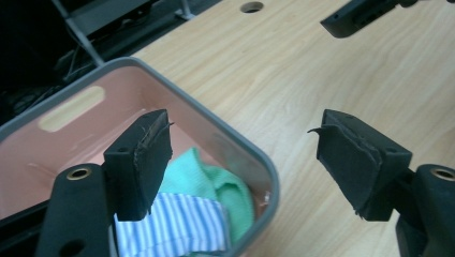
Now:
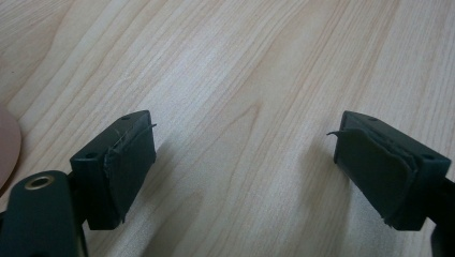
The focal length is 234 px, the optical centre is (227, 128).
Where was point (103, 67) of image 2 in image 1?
[298, 181]
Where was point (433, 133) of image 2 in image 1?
out of view
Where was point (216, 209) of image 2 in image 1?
out of view
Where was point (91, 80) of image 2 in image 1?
[293, 188]
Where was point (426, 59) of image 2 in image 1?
out of view
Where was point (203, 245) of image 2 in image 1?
out of view
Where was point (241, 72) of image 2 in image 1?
hidden
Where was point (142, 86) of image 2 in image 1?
[319, 196]
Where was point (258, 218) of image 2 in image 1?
out of view
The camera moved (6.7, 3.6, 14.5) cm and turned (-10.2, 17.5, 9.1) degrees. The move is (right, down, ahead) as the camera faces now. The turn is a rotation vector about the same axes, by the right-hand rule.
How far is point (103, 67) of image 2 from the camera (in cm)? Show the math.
Same point in image 1: (298, 181)
Lens distortion: small
Without the rotation = (298, 181) rotated by (10.2, -17.5, -9.1) degrees = (228, 131)
Parallax in x = 228 - 103 = 125 px
Pixels from centre = 228 - 227 = 1 px
Depth = (focal length × move right - pixels from centre × move ahead) / parallax = (234 × 6.7 - 1 × 14.5) / 125 = (1567.8 - 14.5) / 125 = 1553.3 / 125 = 12.4 cm
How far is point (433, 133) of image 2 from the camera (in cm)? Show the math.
Same point in image 1: out of view, so can't triangulate
Depth by eye ≈ 10.9 cm
